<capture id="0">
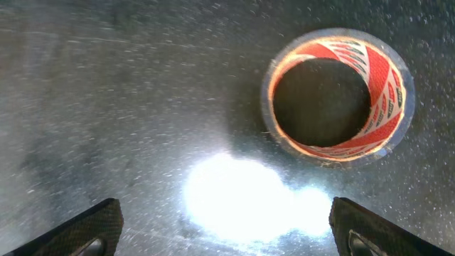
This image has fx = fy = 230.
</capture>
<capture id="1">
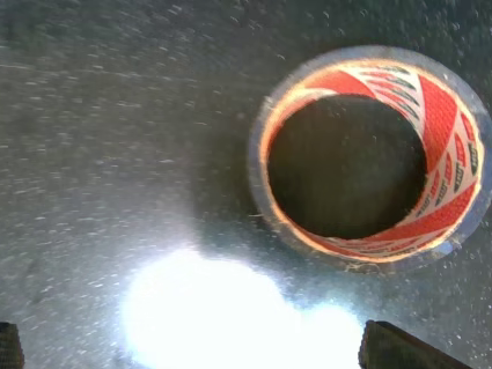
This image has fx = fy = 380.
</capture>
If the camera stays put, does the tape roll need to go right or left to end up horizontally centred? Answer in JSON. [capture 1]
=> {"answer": "left"}
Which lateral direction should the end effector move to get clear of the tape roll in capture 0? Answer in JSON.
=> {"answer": "left"}
